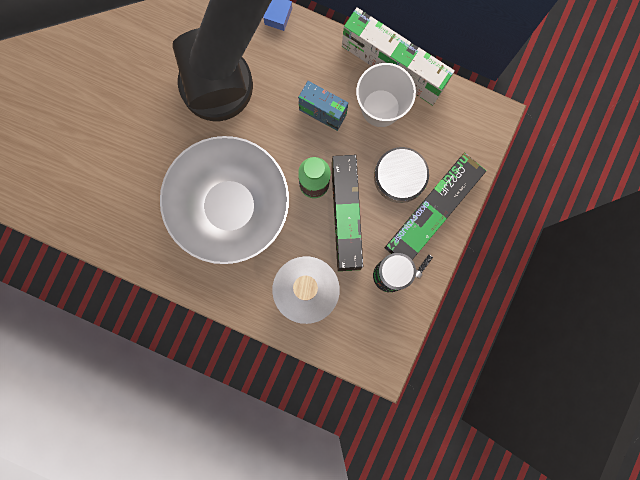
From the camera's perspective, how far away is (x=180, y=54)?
4.116 feet

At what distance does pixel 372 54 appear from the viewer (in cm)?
132.8

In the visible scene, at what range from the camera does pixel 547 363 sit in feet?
5.487

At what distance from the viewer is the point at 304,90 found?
129.5 cm

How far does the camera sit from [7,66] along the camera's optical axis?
138.0 cm

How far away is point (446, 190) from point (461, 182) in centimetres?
2.7

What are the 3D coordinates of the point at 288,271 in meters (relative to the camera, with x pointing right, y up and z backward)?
(-0.040, -0.040, -1.098)

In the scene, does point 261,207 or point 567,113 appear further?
point 567,113

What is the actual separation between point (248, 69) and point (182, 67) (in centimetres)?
13.0

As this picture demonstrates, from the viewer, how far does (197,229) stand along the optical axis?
1.343 m

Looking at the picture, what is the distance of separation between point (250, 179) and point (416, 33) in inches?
39.79

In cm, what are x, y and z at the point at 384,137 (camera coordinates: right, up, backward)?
(10.4, 16.5, -137.4)

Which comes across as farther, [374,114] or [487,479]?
[487,479]

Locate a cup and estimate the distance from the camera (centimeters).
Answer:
(385, 94), 137.6 centimeters

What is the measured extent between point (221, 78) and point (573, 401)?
2.566 feet

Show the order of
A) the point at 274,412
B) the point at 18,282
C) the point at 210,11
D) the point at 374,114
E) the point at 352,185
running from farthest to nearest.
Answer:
the point at 18,282, the point at 274,412, the point at 374,114, the point at 352,185, the point at 210,11

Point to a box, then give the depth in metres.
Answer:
(397, 52), 1.286 metres

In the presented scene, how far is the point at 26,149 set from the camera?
136.7 centimetres

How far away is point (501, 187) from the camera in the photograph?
2255 millimetres
